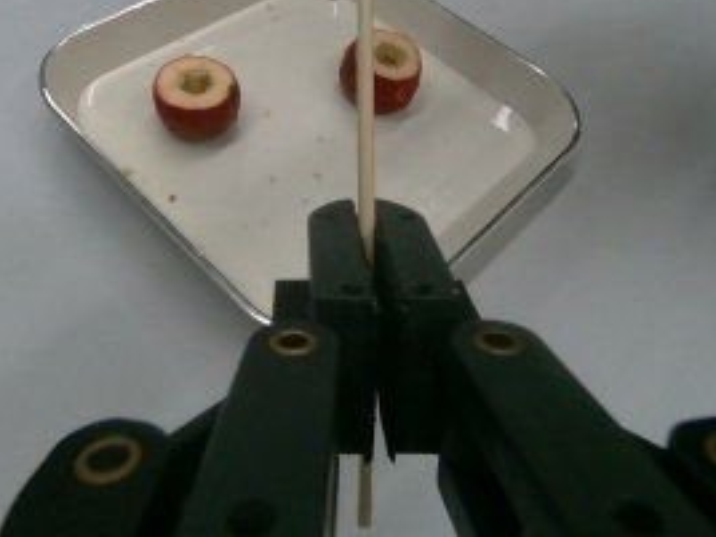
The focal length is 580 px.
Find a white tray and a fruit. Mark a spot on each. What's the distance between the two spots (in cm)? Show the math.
White tray: at (479, 137), depth ≈ 22.0 cm
Fruit: at (193, 84), depth ≈ 20.2 cm
Offset in the image plane ≈ 10.6 cm
Depth offset = 22.0 − 20.2 = 1.8 cm
Total distance = √(offset in the image plane² + depth offset²) = √(10.6² + 1.8²) = 10.8 cm
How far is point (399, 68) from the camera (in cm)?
21.6
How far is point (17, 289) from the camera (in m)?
0.17
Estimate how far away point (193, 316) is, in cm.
16.7
